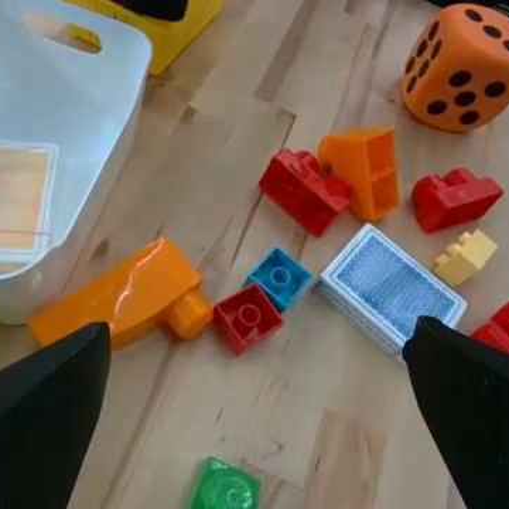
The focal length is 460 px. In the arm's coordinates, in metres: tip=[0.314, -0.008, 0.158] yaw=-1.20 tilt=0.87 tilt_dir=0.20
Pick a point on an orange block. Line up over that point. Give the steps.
Orange block: at (120, 296)
Spot straight below the gripper: (174, 437)
Error right in the image ≈ -0.037 m
Error up in the image ≈ 0.072 m
Image right, in the arm's axes = (cos(yaw), sin(yaw)) = (cos(-1.20), sin(-1.20)) = (0.362, -0.932)
Image up, in the arm's axes = (-sin(yaw), cos(yaw)) = (0.932, 0.362)
Move = error right · image right + error up · image up = -0.037 · (0.362, -0.932) + 0.072 · (0.932, 0.362) = (0.054, 0.061) m
Target = tip + move = (0.314, -0.008) + (0.054, 0.061) = (0.368, 0.053) m
Length of the move = √(0.054² + 0.061²) = 0.081 m
Already lined up (within 0.02 m)? 0.081 ≥ 0.02, so no
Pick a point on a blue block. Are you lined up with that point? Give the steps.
Blue block: at (277, 276)
Spot straight below the gripper: (174, 437)
Error right in the image ≈ 0.061 m
Error up in the image ≈ 0.100 m
Image right, in the arm's axes = (cos(yaw), sin(yaw)) = (cos(-1.20), sin(-1.20)) = (0.362, -0.932)
Image up, in the arm's axes = (-sin(yaw), cos(yaw)) = (0.932, 0.362)
Move = error right · image right + error up · image up = 0.061 · (0.362, -0.932) + 0.100 · (0.932, 0.362) = (0.115, -0.021) m
Target = tip + move = (0.314, -0.008) + (0.115, -0.021) = (0.429, -0.029) m
Length of the move = √(0.115² + (-0.021)²) = 0.117 m
Lined up (within 0.02 m)? 0.117 ≥ 0.02, so no
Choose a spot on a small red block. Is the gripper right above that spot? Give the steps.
Small red block: at (246, 317)
Spot straight below the gripper: (174, 437)
Error right in the image ≈ 0.041 m
Error up in the image ≈ 0.071 m
Image right, in the arm's axes = (cos(yaw), sin(yaw)) = (cos(-1.20), sin(-1.20)) = (0.362, -0.932)
Image up, in the arm's axes = (-sin(yaw), cos(yaw)) = (0.932, 0.362)
Move = error right · image right + error up · image up = 0.041 · (0.362, -0.932) + 0.071 · (0.932, 0.362) = (0.081, -0.013) m
Target = tip + move = (0.314, -0.008) + (0.081, -0.013) = (0.395, -0.021) m
Length of the move = √(0.081² + (-0.013)²) = 0.082 m
Lined up (within 0.02 m)? 0.082 ≥ 0.02, so no
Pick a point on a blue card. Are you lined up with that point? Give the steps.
Blue card: at (392, 287)
Spot straight below the gripper: (174, 437)
Error right in the image ≈ 0.144 m
Error up in the image ≈ 0.100 m
Image right, in the arm's axes = (cos(yaw), sin(yaw)) = (cos(-1.20), sin(-1.20)) = (0.362, -0.932)
Image up, in the arm's axes = (-sin(yaw), cos(yaw)) = (0.932, 0.362)
Move = error right · image right + error up · image up = 0.144 · (0.362, -0.932) + 0.100 · (0.932, 0.362) = (0.145, -0.098) m
Target = tip + move = (0.314, -0.008) + (0.145, -0.098) = (0.459, -0.106) m
Length of the move = √(0.145² + (-0.098)²) = 0.175 m
Lined up (within 0.02 m)? 0.175 ≥ 0.02, so no
